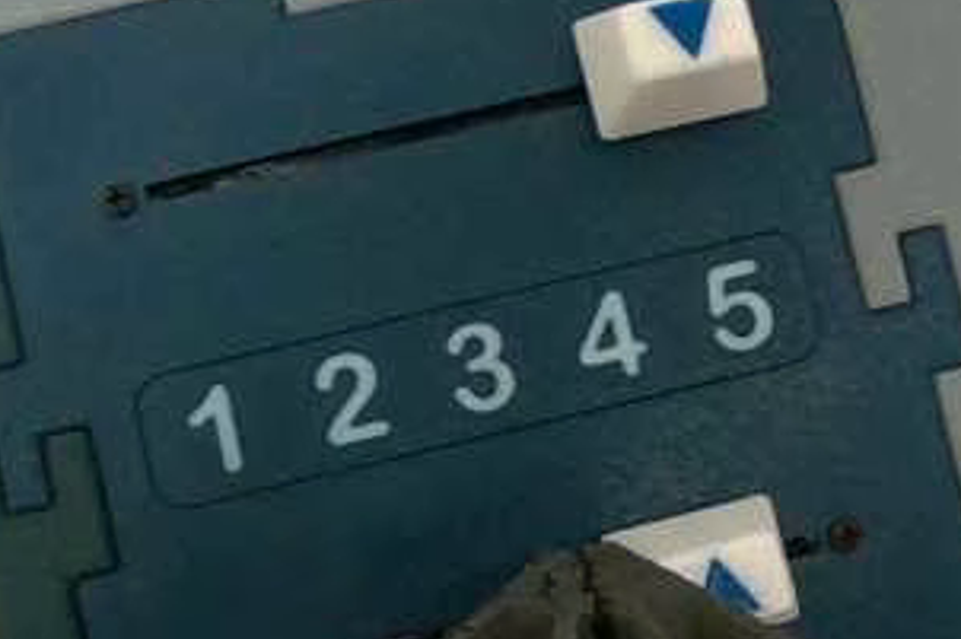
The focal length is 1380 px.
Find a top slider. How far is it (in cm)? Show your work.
Location: (676, 65)
Edges: (586, 81), (760, 42)
Size in the image = sqrt((760 - 586)^2 + (81 - 42)^2) = 178 px
Actual size ≈ 1.9 cm
Depth = focal length * actual size / size in the image = 1380 * 1.9 / 178 = 14.7 cm
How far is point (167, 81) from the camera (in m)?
0.156
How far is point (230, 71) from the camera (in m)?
0.157
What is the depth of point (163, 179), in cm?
15.6
